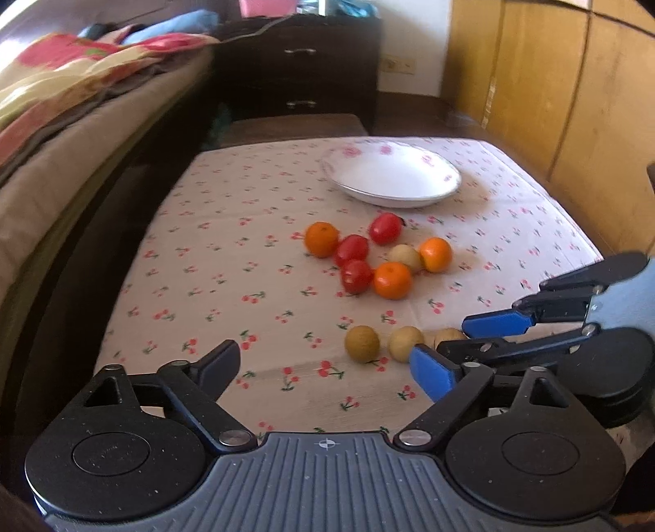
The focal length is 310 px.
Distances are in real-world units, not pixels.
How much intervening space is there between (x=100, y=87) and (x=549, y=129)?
3.638 ft

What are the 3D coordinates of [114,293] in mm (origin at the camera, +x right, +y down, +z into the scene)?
(-229, 17, 273)

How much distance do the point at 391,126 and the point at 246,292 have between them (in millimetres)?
1244

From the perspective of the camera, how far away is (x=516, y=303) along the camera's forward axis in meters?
0.181

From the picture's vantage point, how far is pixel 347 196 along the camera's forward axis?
375mm

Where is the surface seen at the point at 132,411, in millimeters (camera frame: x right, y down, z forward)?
(-50, 35, 62)

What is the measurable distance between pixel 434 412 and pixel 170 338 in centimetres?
21.7

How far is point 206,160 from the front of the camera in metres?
0.467

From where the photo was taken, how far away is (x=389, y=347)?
217 mm

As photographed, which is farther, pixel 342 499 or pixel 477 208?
pixel 477 208

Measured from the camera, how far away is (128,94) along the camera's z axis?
1.060ft

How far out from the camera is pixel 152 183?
1.310ft

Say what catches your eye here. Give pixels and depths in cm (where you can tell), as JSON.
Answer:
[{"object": "low stool", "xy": [294, 125], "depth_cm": 57.2}, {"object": "dark dresser", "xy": [303, 69], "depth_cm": 86.0}, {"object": "bed", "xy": [61, 135]}, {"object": "table", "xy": [245, 253], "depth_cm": 29.5}, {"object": "held longan", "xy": [448, 336]}]

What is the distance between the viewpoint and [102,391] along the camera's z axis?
72 mm

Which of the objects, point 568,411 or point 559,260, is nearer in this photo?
point 568,411

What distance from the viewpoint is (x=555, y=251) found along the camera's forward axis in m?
0.309

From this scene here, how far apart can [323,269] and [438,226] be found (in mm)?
151

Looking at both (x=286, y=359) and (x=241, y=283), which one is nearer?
(x=286, y=359)
